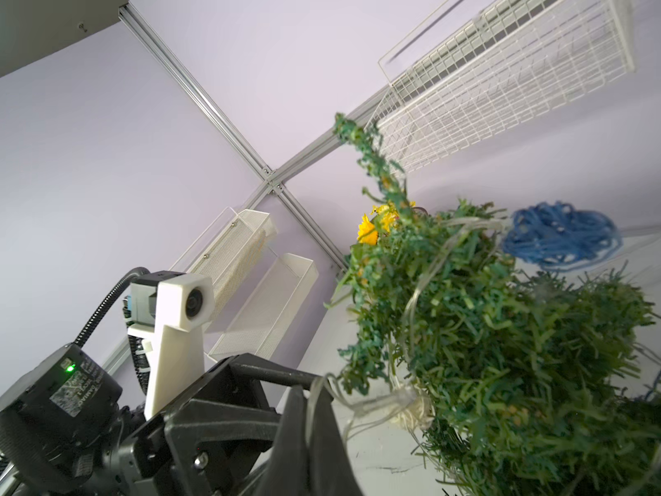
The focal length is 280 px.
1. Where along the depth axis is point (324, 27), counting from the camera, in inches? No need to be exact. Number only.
19
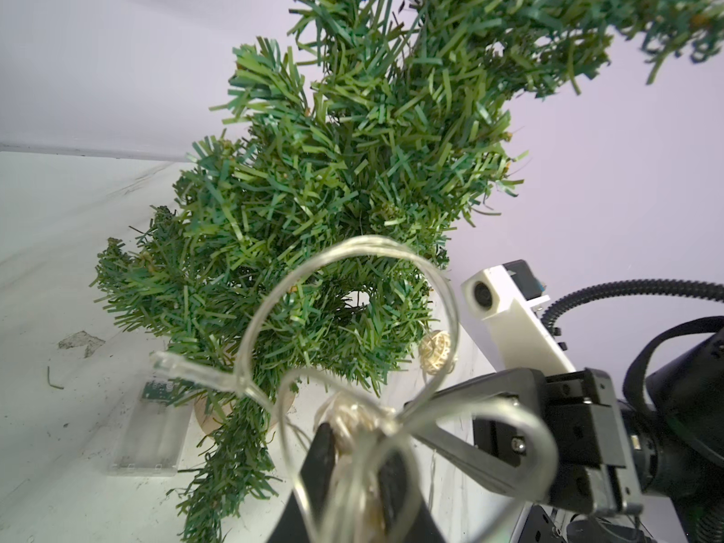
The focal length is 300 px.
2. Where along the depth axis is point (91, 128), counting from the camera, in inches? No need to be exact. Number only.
17
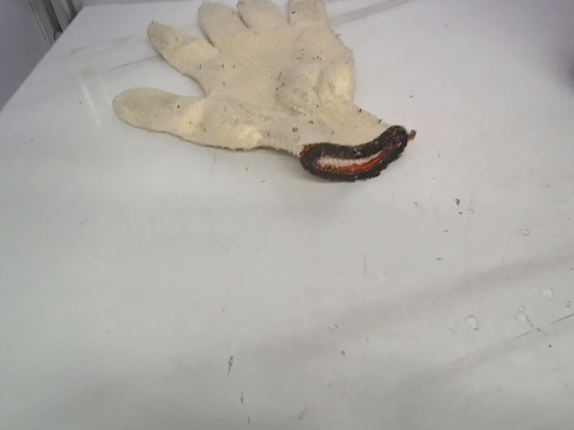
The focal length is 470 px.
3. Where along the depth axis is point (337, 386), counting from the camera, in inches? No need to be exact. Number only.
7
